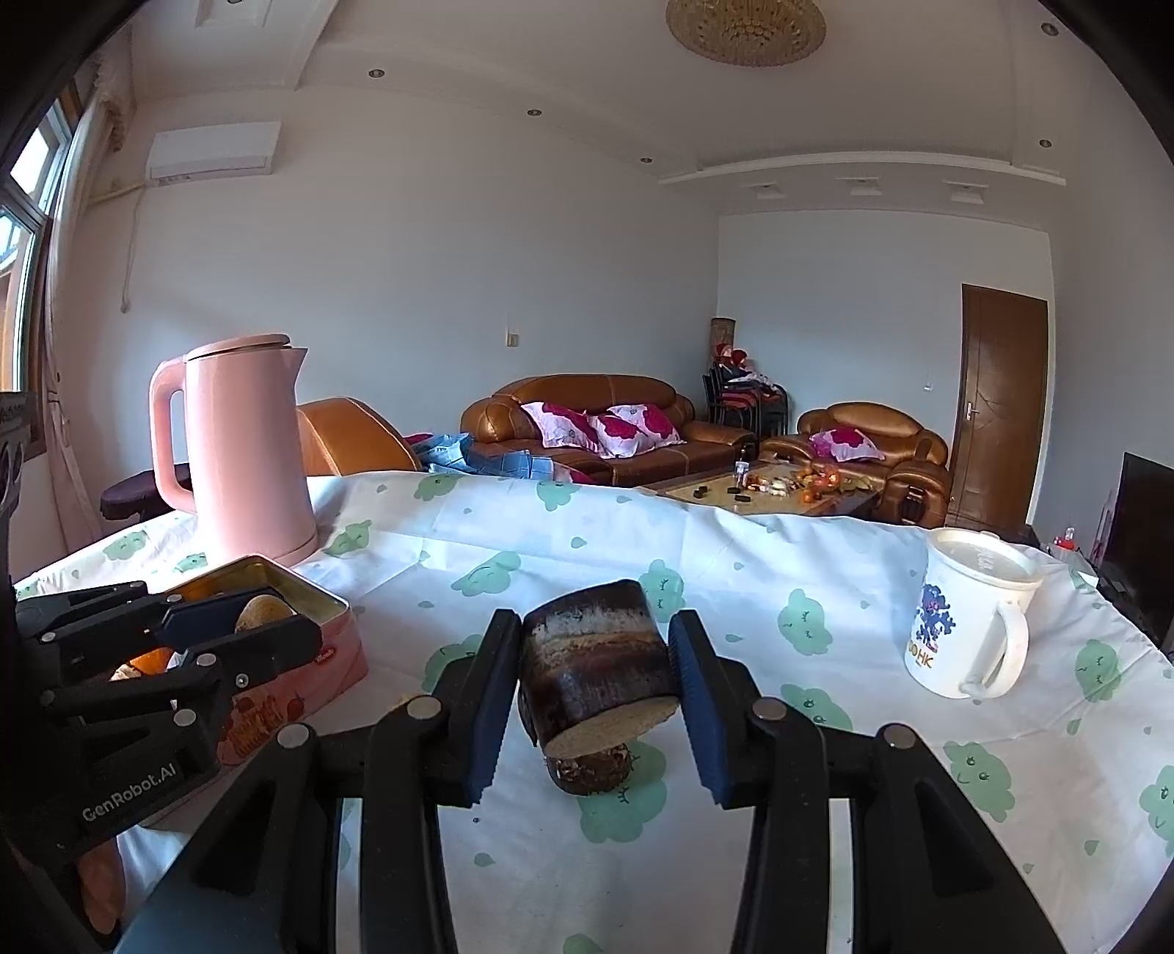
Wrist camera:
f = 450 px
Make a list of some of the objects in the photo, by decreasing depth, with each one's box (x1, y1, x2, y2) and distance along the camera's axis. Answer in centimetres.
pink floral pillow: [608, 404, 686, 448], 311.8 cm
pink floral pillow: [810, 427, 884, 462], 297.1 cm
pink floral pillow: [589, 412, 657, 458], 273.8 cm
brown leather sofa: [461, 374, 754, 487], 255.3 cm
pink floral pillow: [522, 402, 606, 456], 252.4 cm
brown leather sofa: [760, 402, 952, 528], 251.2 cm
coffee table: [646, 461, 880, 518], 184.8 cm
brown leather armchair: [298, 397, 423, 476], 125.9 cm
pink electric kettle: [150, 334, 317, 565], 33.7 cm
brown round object: [545, 745, 632, 795], 17.7 cm
brown round object: [235, 594, 295, 632], 12.8 cm

